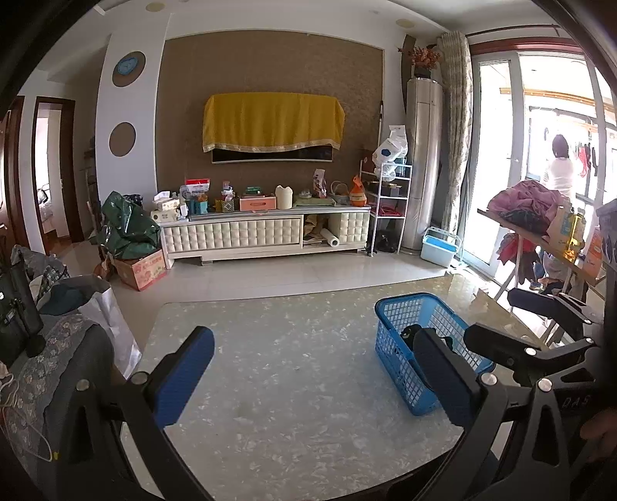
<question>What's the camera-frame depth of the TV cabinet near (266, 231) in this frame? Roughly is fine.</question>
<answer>That's 177 centimetres.</answer>
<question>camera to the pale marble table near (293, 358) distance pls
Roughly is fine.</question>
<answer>50 centimetres or so.</answer>
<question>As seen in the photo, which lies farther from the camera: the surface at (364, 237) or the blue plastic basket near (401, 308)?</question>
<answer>The surface at (364, 237), I'd say.</answer>
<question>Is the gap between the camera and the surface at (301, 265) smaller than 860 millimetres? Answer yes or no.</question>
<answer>no</answer>
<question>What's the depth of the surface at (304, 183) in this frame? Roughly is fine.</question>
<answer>About 199 centimetres.</answer>
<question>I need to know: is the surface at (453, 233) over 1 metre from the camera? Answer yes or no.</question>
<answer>yes</answer>
